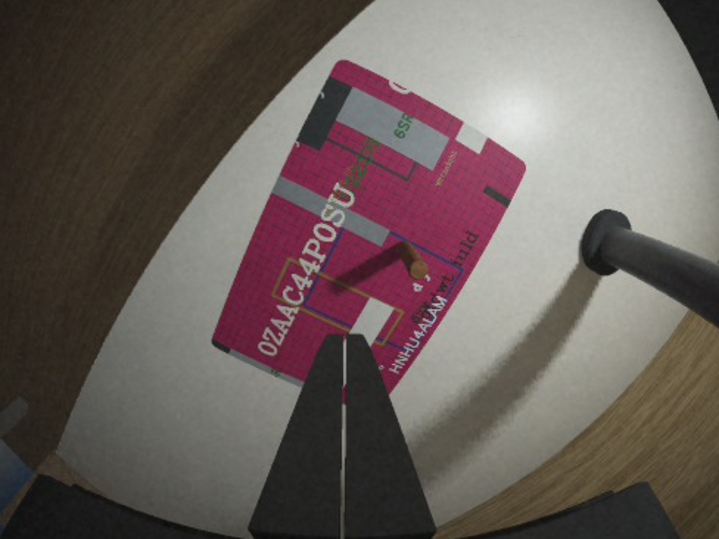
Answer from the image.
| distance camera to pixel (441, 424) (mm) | 455 |
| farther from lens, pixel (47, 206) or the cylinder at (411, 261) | pixel (47, 206) |
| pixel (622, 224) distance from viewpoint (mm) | 343 |
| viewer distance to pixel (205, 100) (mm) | 927 |
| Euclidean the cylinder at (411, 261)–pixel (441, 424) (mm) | 304 |
